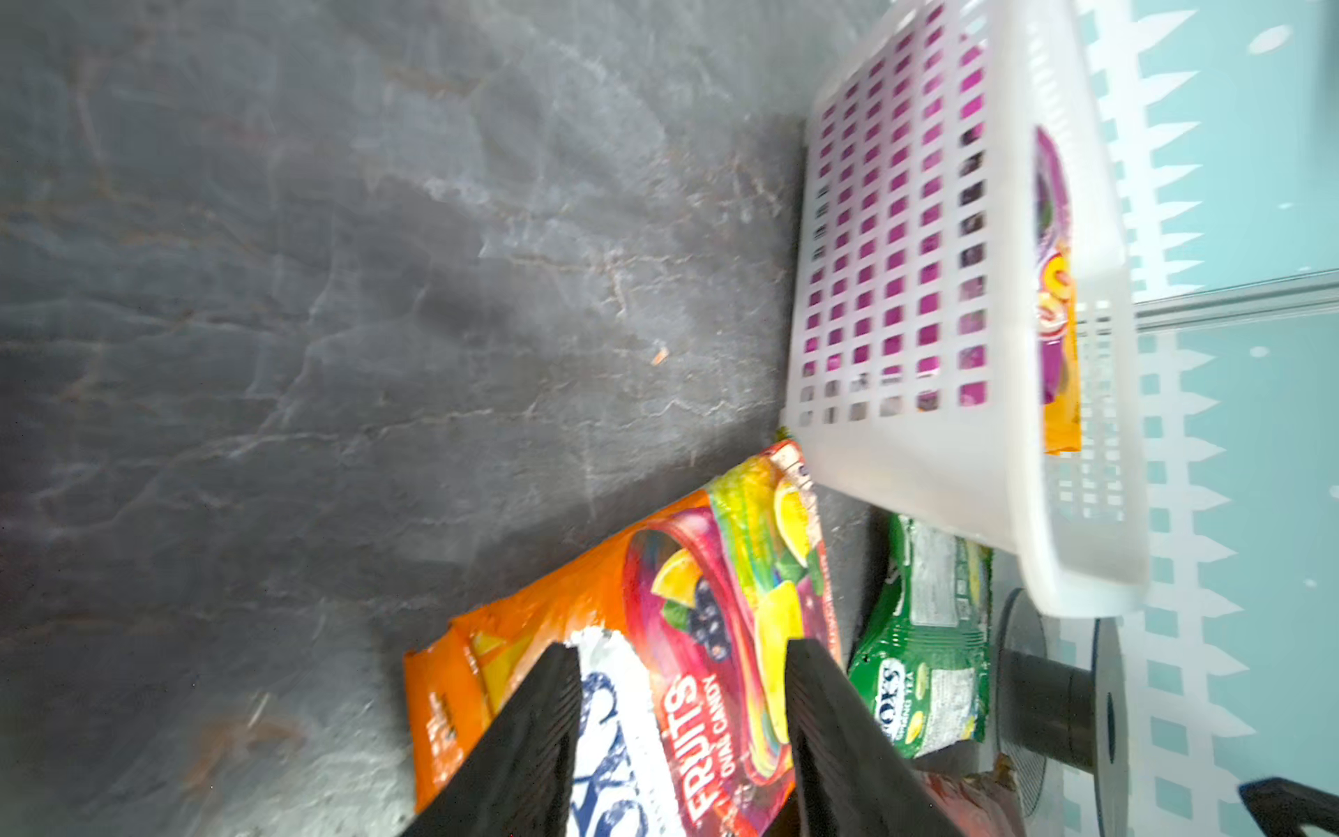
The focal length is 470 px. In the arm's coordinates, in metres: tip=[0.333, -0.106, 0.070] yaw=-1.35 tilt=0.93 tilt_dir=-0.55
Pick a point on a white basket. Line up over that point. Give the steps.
White basket: pixel (918, 434)
Spot straight below the gripper: (570, 625)
Offset right in the image ≈ 0.089 m
Offset up in the image ≈ 0.049 m
Image right, in the arm's axes = (cos(yaw), sin(yaw)) = (cos(-1.35), sin(-1.35)) = (0.219, -0.976)
Image up, in the arm's axes = (-sin(yaw), cos(yaw)) = (0.976, 0.219)
Move = offset right × image right + offset up × image up = 0.089 × (0.219, -0.976) + 0.049 × (0.976, 0.219) = (0.067, -0.076) m
Target = tip + move = (0.333, -0.106) + (0.067, -0.076) = (0.400, -0.182) m
Length of the move = √(0.067² + (-0.076)²) = 0.101 m
Already lined up (within 0.02 m)? 0.101 ≥ 0.02, so no
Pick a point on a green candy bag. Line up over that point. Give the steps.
Green candy bag: pixel (923, 655)
Spot straight below the gripper: (570, 625)
Offset right in the image ≈ 0.225 m
Offset up in the image ≈ -0.058 m
Image right, in the arm's axes = (cos(yaw), sin(yaw)) = (cos(-1.35), sin(-1.35)) = (0.219, -0.976)
Image up, in the arm's axes = (-sin(yaw), cos(yaw)) = (0.976, 0.219)
Move = offset right × image right + offset up × image up = 0.225 × (0.219, -0.976) + (-0.058) × (0.976, 0.219) = (-0.007, -0.232) m
Target = tip + move = (0.333, -0.106) + (-0.007, -0.232) = (0.326, -0.338) m
Length of the move = √((-0.007)² + (-0.232)²) = 0.232 m
Already lined up (within 0.02 m)? 0.232 ≥ 0.02, so no
